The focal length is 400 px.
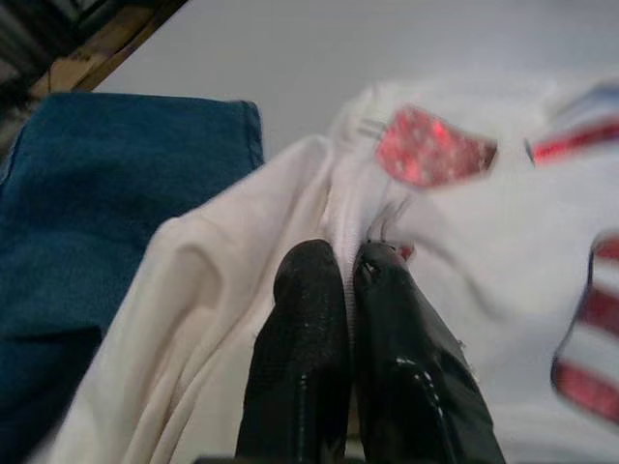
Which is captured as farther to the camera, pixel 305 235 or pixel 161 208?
pixel 161 208

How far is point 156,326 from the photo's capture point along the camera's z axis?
0.389ft

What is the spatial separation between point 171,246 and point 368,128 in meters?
0.128

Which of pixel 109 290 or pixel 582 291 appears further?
pixel 109 290

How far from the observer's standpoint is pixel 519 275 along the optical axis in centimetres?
11.4

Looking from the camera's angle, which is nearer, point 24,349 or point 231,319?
point 231,319

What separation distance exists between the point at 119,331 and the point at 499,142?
16.1 cm

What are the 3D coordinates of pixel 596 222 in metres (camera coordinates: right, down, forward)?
(0.083, -0.003, 0.117)

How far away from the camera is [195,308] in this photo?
120 mm

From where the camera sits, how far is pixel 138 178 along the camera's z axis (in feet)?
0.584

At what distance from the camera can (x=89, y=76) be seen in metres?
0.999

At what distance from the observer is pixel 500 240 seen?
0.125 meters

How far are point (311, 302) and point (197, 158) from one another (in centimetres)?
14.5

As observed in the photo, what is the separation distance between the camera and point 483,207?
0.446 ft

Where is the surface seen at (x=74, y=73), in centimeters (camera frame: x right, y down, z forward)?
(-62.4, -41.0, 101.8)

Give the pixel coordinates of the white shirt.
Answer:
[455,251]

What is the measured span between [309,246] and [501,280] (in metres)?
0.063

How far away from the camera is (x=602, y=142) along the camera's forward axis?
133mm
